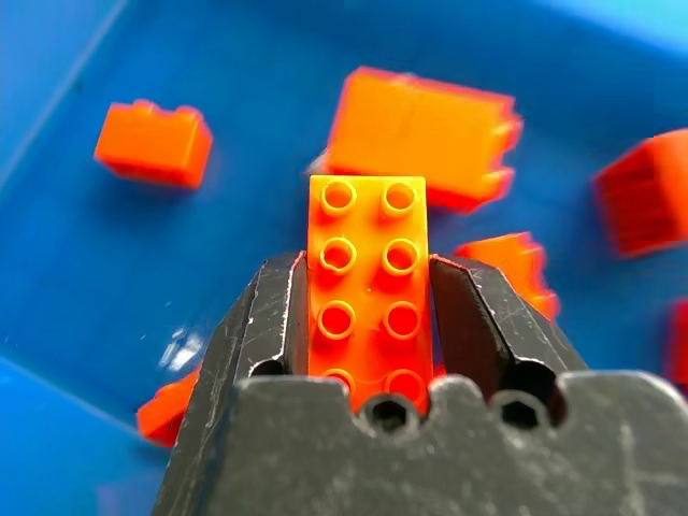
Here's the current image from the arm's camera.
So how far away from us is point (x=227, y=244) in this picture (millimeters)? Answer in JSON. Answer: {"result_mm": 154}
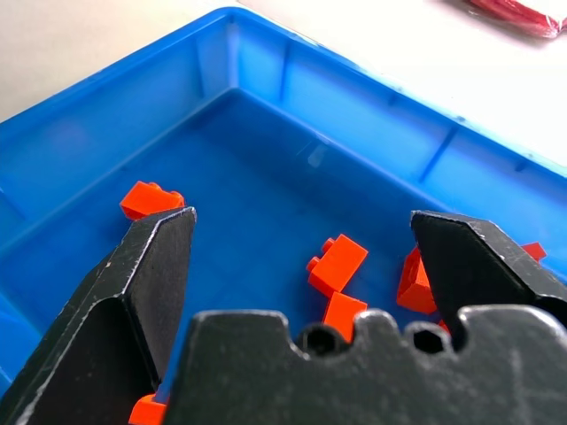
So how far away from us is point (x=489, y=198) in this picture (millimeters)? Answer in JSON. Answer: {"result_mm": 205}
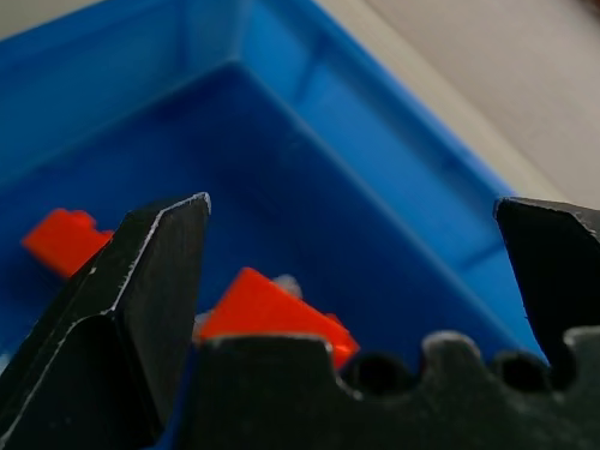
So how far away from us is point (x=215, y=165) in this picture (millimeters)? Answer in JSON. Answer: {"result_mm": 220}
